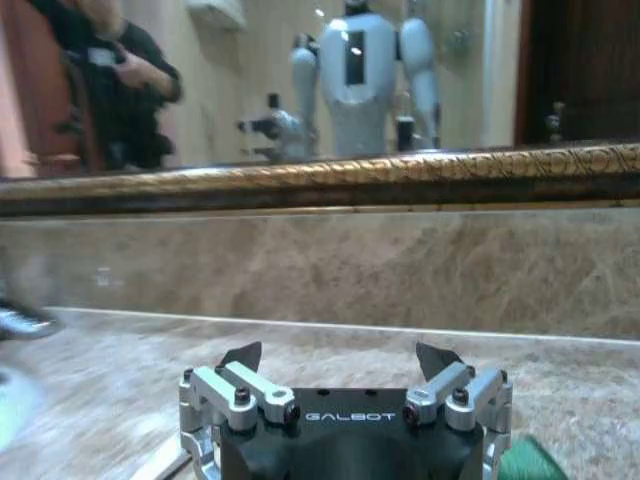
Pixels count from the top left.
Say how far the surface at (216, 66) is from the surface at (175, 270).
2.239 metres

I wonder if the surface at (375, 50) is further away from the camera than the surface at (175, 270). Return a boolean.
true

How far off is the surface at (216, 66) from whoever took this picture?
2.430 metres

